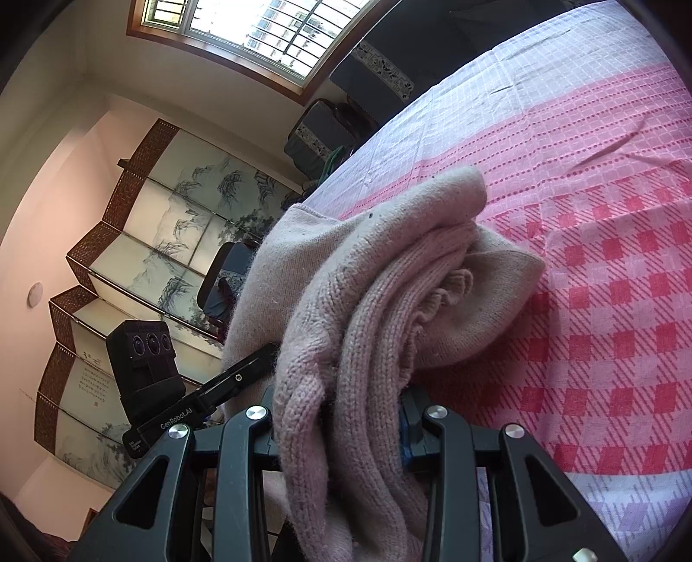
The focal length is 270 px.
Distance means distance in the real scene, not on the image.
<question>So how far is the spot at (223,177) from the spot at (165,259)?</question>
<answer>Estimated: 0.79 m.</answer>
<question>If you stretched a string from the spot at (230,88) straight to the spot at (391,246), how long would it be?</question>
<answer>Best guess: 2.07 m.</answer>
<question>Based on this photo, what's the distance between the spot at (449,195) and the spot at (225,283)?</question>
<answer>The distance is about 1.68 m.</answer>
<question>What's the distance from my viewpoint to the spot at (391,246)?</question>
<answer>The spot at (391,246) sits about 0.09 m away.</answer>
